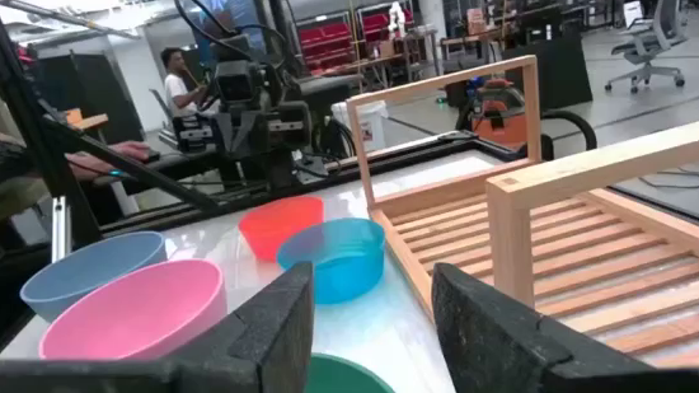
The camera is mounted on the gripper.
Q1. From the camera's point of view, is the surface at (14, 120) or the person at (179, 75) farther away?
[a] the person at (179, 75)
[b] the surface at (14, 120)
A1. [a] the person at (179, 75)

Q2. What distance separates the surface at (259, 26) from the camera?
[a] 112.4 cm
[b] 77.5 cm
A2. [a] 112.4 cm

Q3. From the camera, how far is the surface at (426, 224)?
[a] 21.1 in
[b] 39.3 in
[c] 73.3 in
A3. [a] 21.1 in

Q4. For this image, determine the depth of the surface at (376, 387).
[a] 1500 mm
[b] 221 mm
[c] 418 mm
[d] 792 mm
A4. [b] 221 mm

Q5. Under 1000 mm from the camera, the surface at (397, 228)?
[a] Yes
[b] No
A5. [a] Yes

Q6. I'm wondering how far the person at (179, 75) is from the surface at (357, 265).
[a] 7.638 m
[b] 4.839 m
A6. [b] 4.839 m

